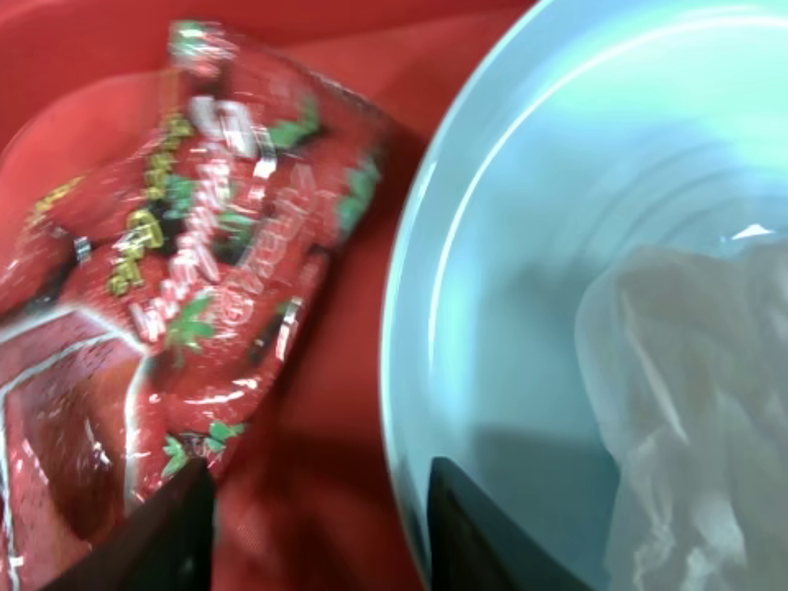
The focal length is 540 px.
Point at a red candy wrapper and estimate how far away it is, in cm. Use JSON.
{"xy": [150, 297], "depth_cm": 10.0}
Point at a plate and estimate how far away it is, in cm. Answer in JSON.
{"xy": [645, 125], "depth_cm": 11.7}
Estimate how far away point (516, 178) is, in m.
0.115
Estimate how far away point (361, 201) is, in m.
0.109
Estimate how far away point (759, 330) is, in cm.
11.2
